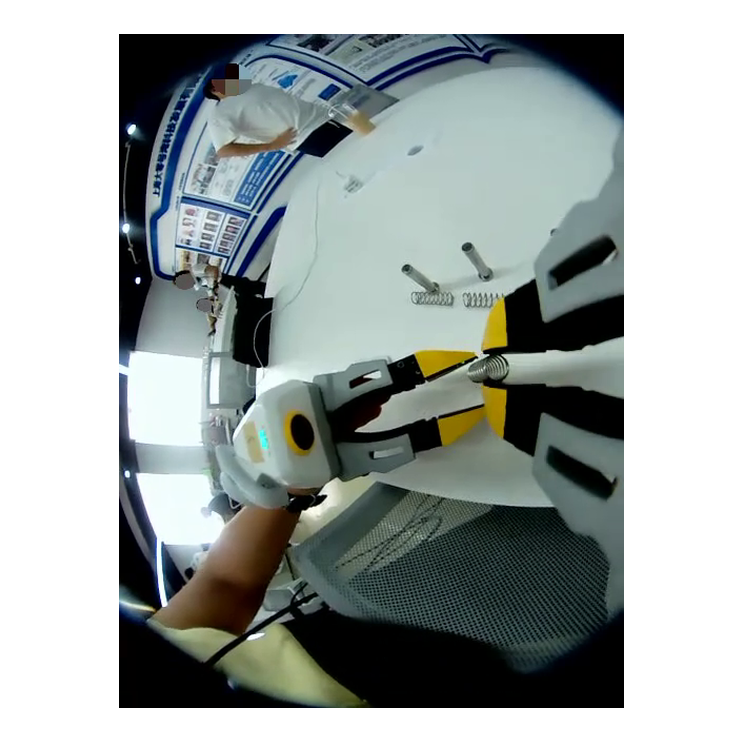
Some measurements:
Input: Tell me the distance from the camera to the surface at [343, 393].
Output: ~170 mm
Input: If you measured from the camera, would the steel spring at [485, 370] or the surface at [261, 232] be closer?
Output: The steel spring at [485, 370]
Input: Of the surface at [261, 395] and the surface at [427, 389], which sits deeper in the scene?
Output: The surface at [427, 389]
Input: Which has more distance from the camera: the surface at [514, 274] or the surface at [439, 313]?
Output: The surface at [439, 313]
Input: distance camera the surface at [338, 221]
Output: ~429 mm
